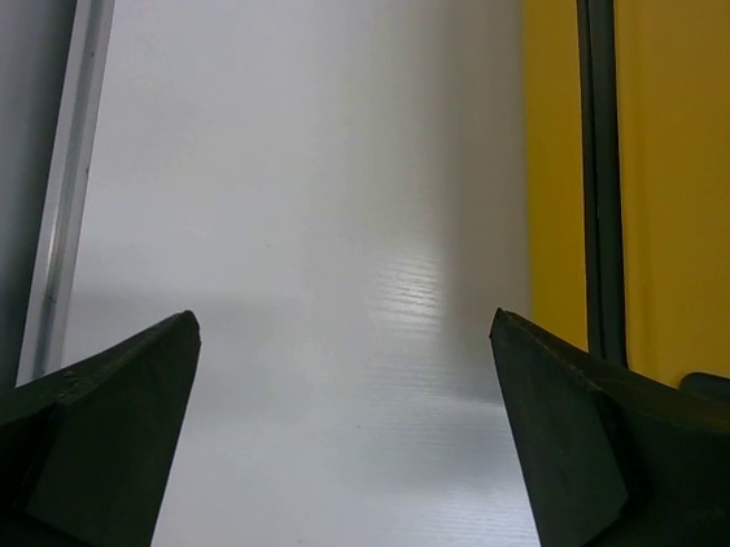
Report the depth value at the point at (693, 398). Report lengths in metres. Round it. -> Around 0.08 metres
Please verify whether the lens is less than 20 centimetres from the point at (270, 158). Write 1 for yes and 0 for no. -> 0
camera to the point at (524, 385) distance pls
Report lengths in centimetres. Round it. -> Around 12 centimetres
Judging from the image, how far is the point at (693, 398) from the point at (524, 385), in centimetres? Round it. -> Around 4 centimetres
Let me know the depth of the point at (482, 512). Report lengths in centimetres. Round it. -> Around 37 centimetres
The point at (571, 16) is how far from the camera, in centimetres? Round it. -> Around 29 centimetres
